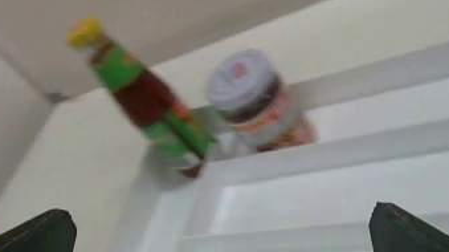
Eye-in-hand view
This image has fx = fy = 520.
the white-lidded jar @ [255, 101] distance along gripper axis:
0.221 m.
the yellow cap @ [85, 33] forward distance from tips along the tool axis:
0.280 m.
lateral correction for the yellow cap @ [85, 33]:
Left.
